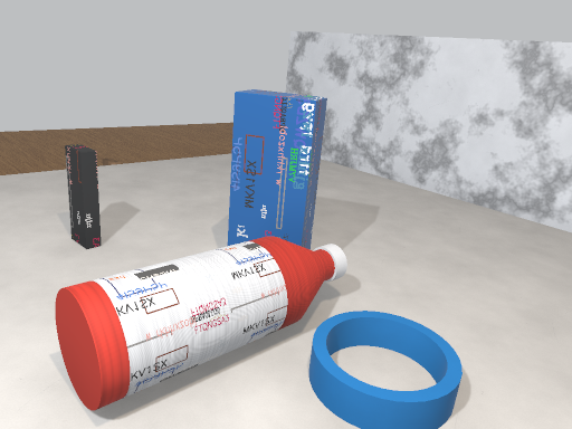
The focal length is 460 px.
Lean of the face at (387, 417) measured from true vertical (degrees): 0 degrees
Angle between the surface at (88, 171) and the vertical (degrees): 0 degrees
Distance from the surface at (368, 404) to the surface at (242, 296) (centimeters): 9.5 cm
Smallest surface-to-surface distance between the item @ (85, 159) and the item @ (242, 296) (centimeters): 16.3 cm
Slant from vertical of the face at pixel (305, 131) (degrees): 0 degrees
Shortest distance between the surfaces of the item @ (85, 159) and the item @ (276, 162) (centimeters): 13.5 cm
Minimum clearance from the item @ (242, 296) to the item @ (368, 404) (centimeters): 1.6 cm
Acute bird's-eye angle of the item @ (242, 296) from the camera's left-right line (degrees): 42 degrees
